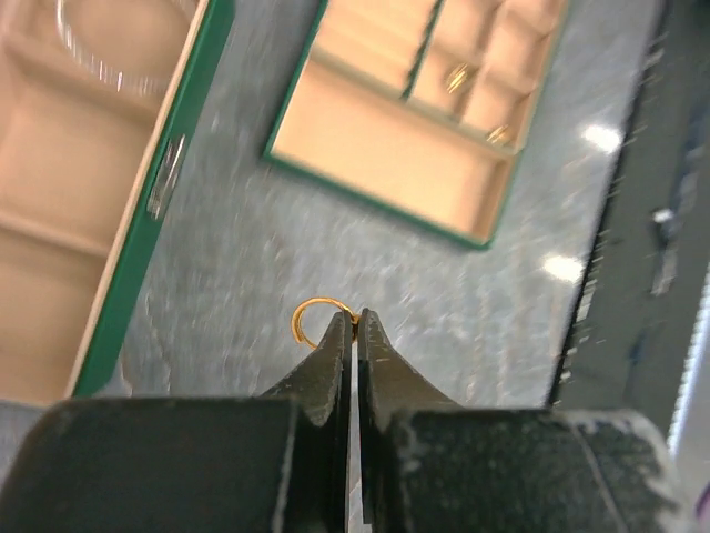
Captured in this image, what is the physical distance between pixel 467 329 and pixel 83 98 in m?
0.272

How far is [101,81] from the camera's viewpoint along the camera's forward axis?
21.1 centimetres

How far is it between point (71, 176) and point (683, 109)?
0.449m

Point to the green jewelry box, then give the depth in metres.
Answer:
(144, 223), 0.210 metres

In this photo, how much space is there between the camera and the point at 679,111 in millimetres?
355

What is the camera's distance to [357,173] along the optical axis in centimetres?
27.8

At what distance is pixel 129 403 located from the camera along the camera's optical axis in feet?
0.114

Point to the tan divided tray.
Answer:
(377, 166)

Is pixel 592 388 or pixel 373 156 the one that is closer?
pixel 373 156

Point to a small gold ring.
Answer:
[314,315]

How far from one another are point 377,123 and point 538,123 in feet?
0.420

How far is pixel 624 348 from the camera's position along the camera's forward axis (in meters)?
0.341

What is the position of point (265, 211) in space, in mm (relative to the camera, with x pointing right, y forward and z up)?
(-59, 267, 35)

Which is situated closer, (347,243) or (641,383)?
(347,243)

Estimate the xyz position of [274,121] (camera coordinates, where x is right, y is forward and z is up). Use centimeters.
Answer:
(-5.4, 26.8, 9.0)

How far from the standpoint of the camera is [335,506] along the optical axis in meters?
0.066

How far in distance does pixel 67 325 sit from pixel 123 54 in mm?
152

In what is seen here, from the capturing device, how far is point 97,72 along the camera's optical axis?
20.9 cm

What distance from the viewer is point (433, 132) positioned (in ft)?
0.945

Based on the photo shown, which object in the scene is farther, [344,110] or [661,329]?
[661,329]
